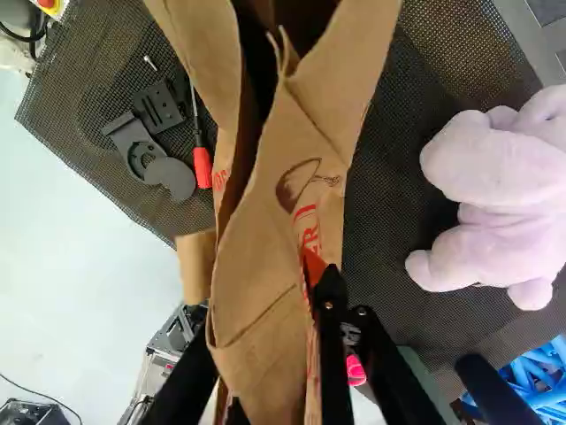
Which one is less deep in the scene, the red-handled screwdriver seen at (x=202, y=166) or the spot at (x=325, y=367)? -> spot at (x=325, y=367)
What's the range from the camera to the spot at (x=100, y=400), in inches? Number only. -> 60.0
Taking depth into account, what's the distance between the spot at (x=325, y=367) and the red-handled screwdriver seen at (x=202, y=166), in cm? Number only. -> 32.0
